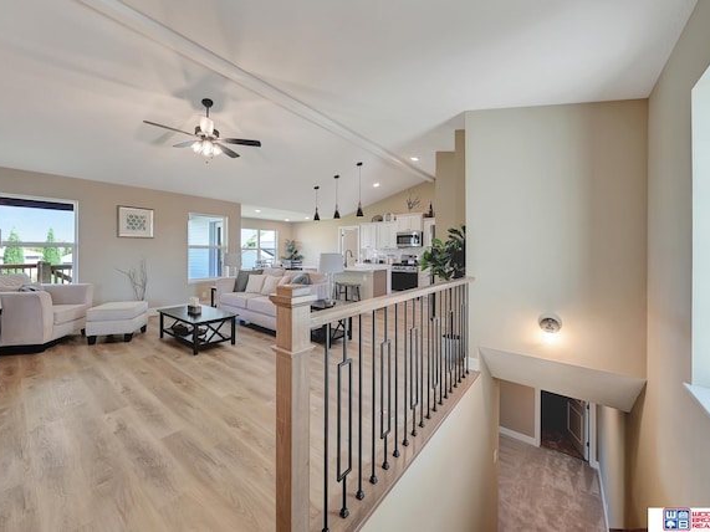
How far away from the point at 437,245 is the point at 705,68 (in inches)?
87.0

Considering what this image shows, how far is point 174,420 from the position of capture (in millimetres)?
2197

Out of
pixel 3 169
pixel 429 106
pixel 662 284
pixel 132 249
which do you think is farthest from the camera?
pixel 132 249

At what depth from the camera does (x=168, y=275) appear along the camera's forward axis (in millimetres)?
6133

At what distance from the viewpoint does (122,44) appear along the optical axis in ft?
8.31

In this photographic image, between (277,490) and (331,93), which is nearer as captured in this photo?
(277,490)

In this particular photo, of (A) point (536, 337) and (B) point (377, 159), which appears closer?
(A) point (536, 337)

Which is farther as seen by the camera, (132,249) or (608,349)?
(132,249)

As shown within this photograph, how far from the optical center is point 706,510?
1452 millimetres

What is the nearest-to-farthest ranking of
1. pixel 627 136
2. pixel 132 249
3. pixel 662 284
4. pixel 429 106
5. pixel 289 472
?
pixel 289 472
pixel 662 284
pixel 627 136
pixel 429 106
pixel 132 249

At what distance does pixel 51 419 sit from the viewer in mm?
2165

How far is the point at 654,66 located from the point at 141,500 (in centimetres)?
406

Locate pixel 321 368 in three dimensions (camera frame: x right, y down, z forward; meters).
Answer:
(-0.36, 1.08, 3.26)

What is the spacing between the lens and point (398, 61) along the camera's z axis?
2427 millimetres

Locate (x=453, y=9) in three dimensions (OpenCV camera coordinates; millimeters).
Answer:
(578, -1524, 1865)

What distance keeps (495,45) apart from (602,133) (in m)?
1.31

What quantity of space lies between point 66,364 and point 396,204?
7564 millimetres

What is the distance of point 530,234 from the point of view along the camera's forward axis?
2.92 m

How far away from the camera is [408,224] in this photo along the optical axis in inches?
327

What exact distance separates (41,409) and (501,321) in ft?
13.0

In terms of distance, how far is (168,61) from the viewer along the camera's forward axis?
9.15 feet

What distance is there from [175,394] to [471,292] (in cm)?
289

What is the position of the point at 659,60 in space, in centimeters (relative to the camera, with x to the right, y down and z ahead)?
(199, -135, 212)
